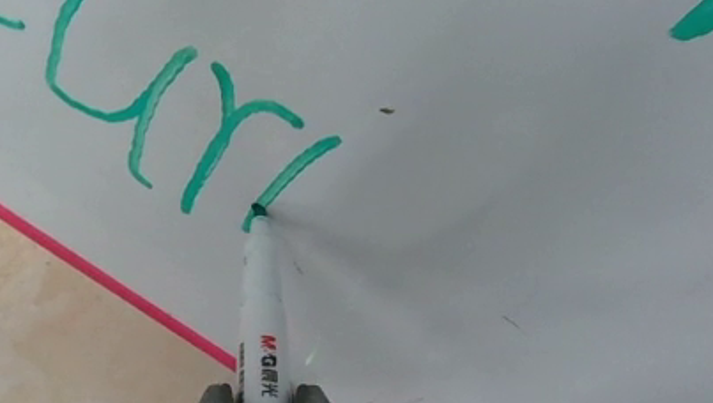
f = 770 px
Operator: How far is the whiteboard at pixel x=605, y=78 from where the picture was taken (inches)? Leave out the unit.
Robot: 5.4
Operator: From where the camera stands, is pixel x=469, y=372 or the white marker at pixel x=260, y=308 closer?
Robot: white marker at pixel x=260, y=308
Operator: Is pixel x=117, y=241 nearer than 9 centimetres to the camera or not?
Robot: no
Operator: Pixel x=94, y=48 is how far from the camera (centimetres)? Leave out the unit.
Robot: 16.8
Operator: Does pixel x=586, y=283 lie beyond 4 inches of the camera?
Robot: yes
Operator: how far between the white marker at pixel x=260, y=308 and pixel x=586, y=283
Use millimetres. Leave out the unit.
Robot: 70
